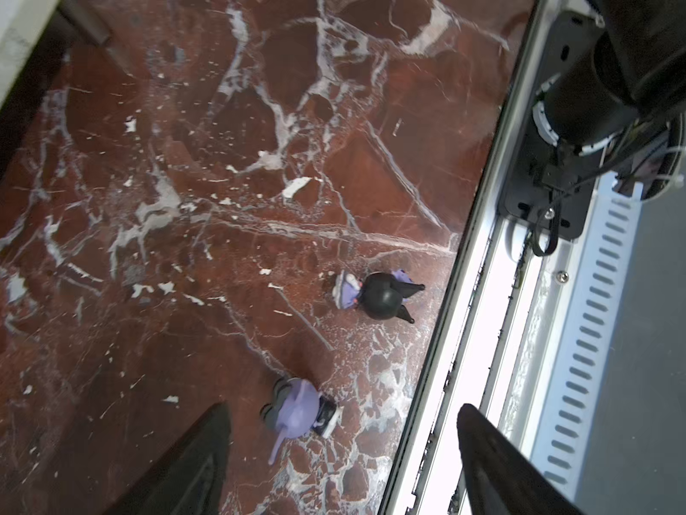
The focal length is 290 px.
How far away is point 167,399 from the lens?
0.232 m

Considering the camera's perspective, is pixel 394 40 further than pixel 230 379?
Yes

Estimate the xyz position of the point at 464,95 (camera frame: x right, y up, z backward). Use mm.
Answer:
(113, 142, -267)

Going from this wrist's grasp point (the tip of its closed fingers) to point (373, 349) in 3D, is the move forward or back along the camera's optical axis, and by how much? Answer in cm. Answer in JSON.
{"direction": "forward", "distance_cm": 14.2}

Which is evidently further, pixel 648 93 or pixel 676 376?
pixel 676 376

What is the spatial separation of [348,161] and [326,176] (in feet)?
0.076

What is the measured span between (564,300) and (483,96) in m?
0.184

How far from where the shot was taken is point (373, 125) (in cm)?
26.3

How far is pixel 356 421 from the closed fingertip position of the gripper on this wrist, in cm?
15.3

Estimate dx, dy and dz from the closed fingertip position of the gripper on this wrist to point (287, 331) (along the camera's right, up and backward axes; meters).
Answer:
(-0.046, -0.006, -0.144)

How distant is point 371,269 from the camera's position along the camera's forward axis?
0.245 meters

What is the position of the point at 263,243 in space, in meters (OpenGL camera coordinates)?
(-0.068, 0.011, -0.248)

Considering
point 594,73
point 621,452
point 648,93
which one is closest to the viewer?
point 648,93

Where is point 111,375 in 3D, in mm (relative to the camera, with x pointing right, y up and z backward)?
(-185, -88, -234)

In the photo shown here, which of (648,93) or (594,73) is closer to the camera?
(648,93)

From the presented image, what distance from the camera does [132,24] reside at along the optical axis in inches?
10.86

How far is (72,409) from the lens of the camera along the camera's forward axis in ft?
0.757

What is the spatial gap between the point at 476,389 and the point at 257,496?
0.616ft

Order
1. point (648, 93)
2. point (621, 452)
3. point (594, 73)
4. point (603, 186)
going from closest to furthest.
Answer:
point (648, 93), point (594, 73), point (621, 452), point (603, 186)

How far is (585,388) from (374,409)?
0.170 meters

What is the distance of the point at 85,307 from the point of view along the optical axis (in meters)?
0.241

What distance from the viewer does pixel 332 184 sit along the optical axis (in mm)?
255

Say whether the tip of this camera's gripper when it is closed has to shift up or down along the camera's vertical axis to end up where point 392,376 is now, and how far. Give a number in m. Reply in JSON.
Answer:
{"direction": "down", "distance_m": 0.039}

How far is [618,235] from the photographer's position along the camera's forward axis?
245 mm

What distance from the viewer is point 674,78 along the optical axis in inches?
6.05

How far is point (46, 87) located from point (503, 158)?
42.0 cm

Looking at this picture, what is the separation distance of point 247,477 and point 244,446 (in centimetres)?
2.1
